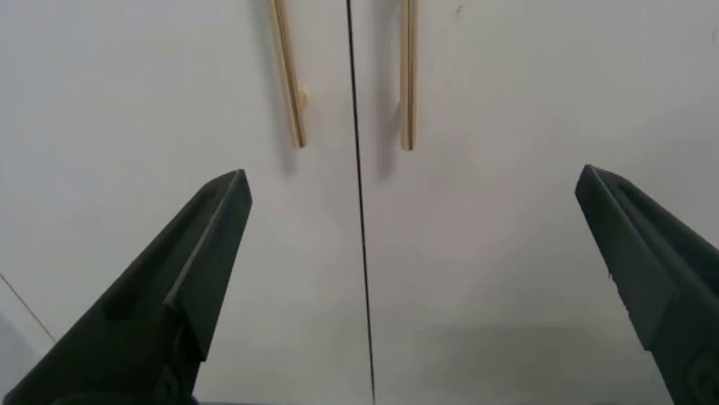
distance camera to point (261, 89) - 31 centimeters
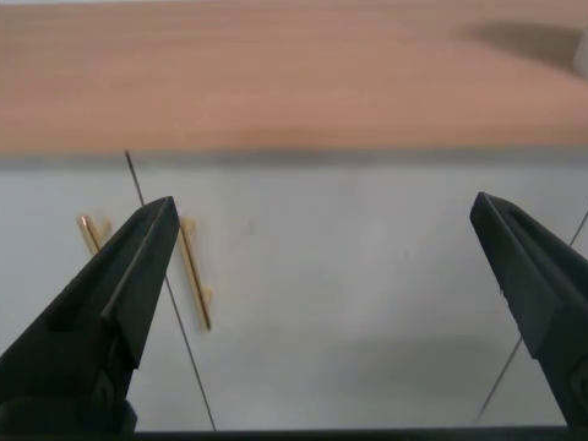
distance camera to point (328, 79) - 37 centimeters
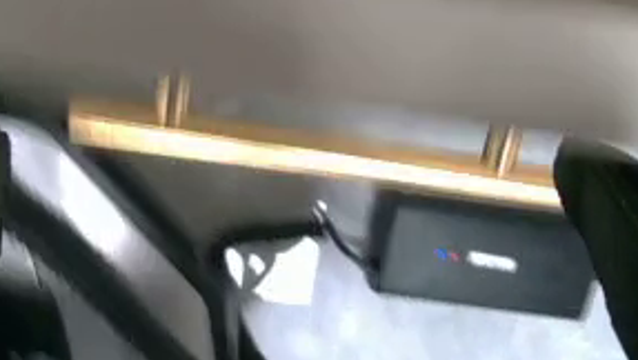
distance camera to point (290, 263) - 71 centimeters
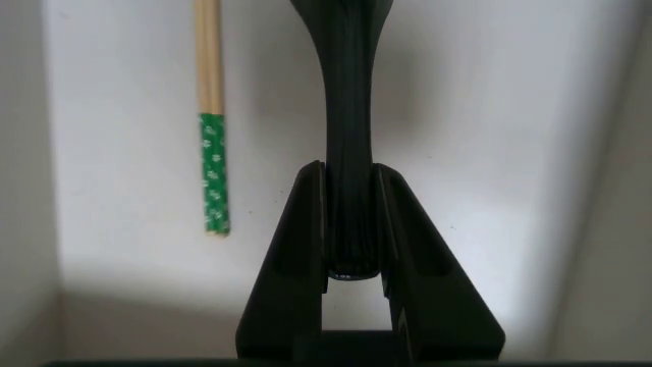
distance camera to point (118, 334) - 25 centimeters
